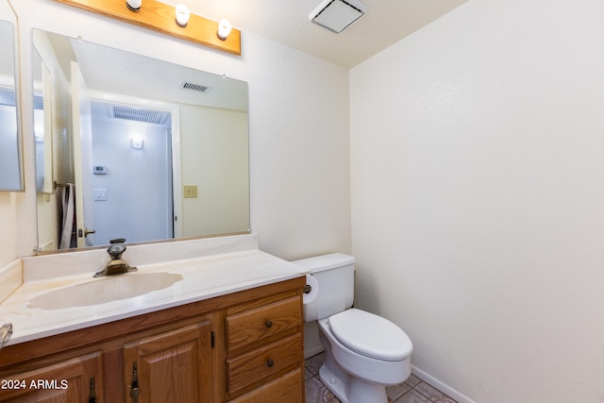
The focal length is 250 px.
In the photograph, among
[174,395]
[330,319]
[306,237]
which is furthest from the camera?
[306,237]

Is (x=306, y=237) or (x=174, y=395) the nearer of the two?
(x=174, y=395)

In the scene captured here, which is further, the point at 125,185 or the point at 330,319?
the point at 330,319

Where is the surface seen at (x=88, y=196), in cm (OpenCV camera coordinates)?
(-99, -2, 116)

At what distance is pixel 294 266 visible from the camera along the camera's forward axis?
124 centimetres

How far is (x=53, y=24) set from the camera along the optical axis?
3.51ft

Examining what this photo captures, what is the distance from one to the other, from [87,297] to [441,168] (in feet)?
6.04

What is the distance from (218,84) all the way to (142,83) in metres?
0.38

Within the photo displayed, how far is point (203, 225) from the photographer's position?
142 cm

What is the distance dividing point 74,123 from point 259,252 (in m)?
1.08

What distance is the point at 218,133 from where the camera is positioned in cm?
150

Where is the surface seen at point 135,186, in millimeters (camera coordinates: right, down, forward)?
(-850, -77, 1283)

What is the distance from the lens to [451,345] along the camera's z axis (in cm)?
144

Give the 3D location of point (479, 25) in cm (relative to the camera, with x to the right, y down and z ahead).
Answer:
(91, -90, 129)

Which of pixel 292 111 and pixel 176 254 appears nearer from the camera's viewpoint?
pixel 176 254

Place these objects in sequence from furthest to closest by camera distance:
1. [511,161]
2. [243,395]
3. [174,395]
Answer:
[511,161] > [243,395] > [174,395]

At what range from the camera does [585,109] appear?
101 centimetres

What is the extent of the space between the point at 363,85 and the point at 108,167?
1.73 m

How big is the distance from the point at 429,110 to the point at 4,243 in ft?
6.77

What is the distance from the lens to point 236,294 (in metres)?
0.96

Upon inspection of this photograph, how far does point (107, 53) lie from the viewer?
46.5 inches

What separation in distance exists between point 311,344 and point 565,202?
167 centimetres

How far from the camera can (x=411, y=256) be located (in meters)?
1.63
